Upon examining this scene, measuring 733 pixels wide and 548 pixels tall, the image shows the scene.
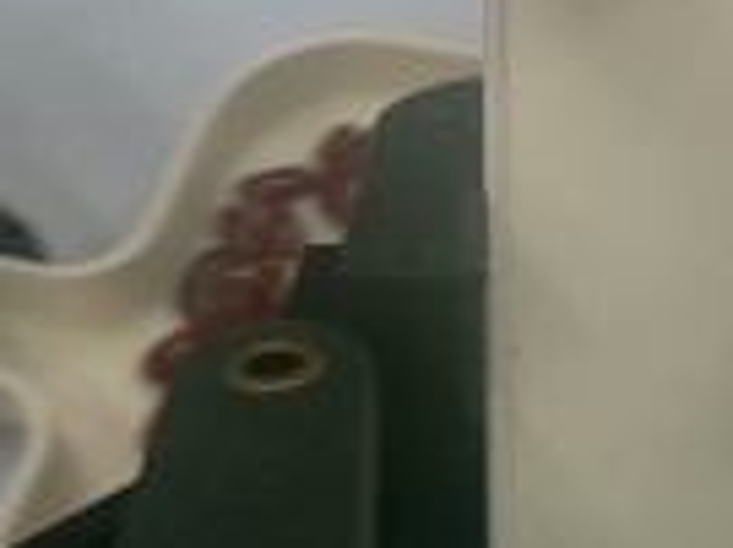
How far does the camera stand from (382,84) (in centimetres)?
26.9

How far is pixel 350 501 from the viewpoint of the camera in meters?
0.064

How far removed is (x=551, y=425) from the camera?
0.255 ft

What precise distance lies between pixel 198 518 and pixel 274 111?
20.8cm

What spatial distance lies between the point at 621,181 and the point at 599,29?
0.014 m

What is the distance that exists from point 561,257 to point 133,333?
17.0cm

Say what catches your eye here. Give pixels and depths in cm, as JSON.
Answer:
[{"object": "dustpan", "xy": [105, 301], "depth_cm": 23.8}, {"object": "brush", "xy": [654, 214], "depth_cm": 8.4}]

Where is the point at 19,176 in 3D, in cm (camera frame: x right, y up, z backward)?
(-7.7, 2.3, -28.1)

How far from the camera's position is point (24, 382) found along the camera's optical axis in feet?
0.779

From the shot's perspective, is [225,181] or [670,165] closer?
[670,165]

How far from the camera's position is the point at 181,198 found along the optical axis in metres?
0.247

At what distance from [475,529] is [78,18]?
257 mm

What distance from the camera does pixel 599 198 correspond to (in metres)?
0.085

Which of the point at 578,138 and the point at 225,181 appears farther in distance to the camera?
the point at 225,181

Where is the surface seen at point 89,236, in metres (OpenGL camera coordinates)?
(-0.059, 0.009, -0.268)

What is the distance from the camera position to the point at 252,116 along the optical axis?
0.863ft

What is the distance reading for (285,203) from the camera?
0.844 ft
